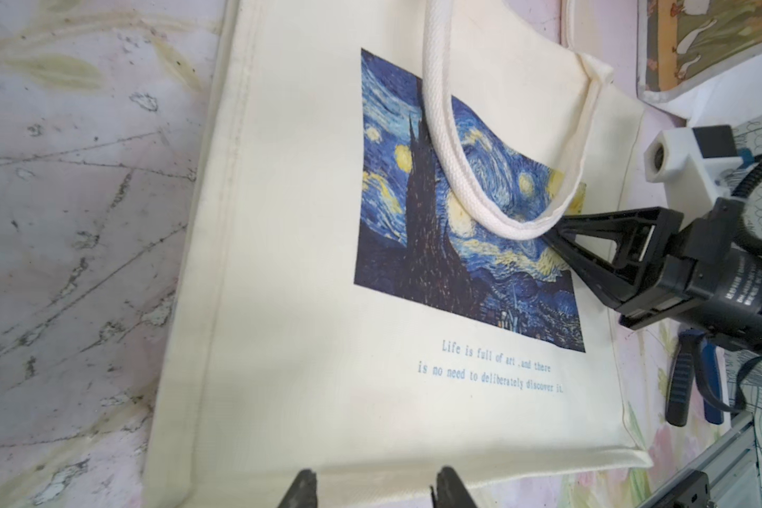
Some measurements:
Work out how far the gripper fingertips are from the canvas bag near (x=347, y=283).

It's 101 millimetres.

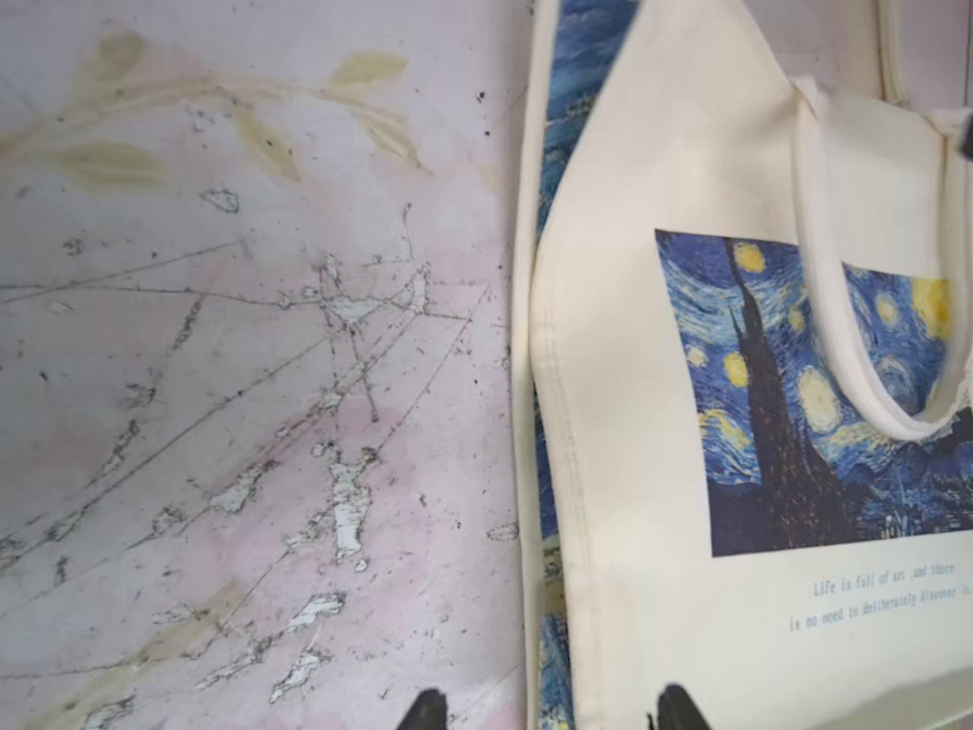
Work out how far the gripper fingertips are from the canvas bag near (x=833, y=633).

It's 198 millimetres.

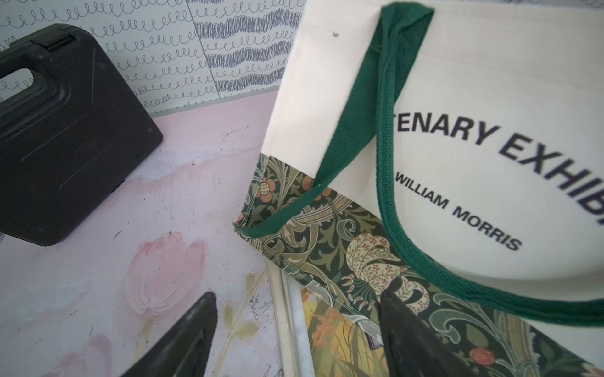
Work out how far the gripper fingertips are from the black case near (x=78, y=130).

It's 378 millimetres.

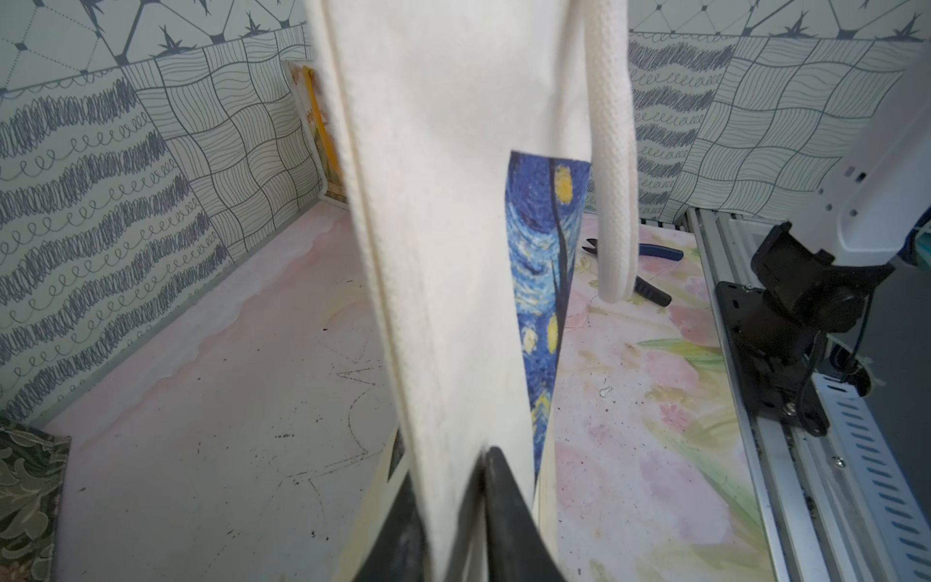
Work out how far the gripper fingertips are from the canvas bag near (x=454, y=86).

It's 94 millimetres.

